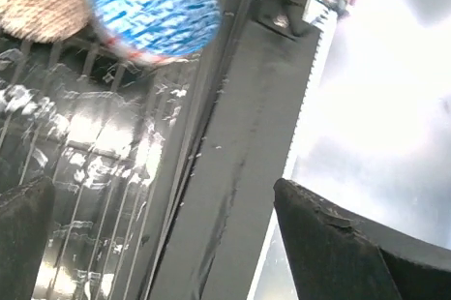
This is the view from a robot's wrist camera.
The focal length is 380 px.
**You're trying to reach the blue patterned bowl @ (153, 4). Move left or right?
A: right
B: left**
B

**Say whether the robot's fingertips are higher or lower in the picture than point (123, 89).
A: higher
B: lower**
B

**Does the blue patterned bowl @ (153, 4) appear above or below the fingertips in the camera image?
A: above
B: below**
A

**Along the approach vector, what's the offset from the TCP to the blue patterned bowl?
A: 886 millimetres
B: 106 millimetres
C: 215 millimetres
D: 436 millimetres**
C

